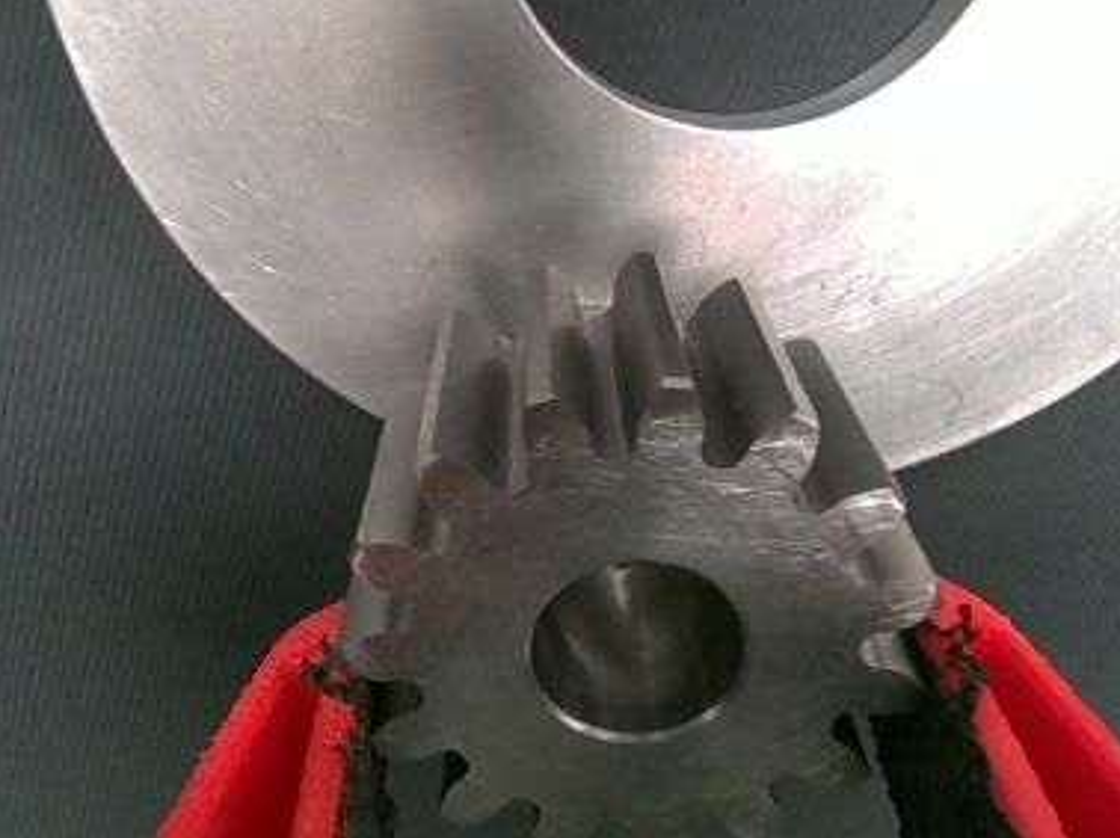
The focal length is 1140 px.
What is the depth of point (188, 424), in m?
0.130
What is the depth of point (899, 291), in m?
0.120
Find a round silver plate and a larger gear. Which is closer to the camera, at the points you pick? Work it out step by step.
Round silver plate: pixel (330, 90), depth ≈ 11.0 cm
Larger gear: pixel (602, 484), depth ≈ 7.4 cm
Comparison: 7.4 < 11.0
Closer to the camera: larger gear
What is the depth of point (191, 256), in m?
0.115
